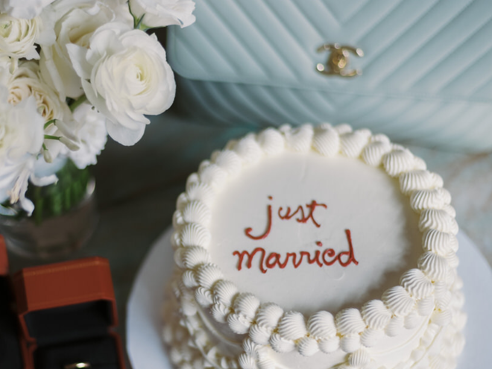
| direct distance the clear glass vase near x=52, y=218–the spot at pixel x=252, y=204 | 17 cm |
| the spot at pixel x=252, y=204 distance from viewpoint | 85 cm |
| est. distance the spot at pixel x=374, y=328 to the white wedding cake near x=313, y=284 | 5 cm |
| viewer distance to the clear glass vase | 93 cm |
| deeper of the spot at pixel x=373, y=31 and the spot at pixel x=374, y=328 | the spot at pixel x=373, y=31 |
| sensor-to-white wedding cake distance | 81 cm |
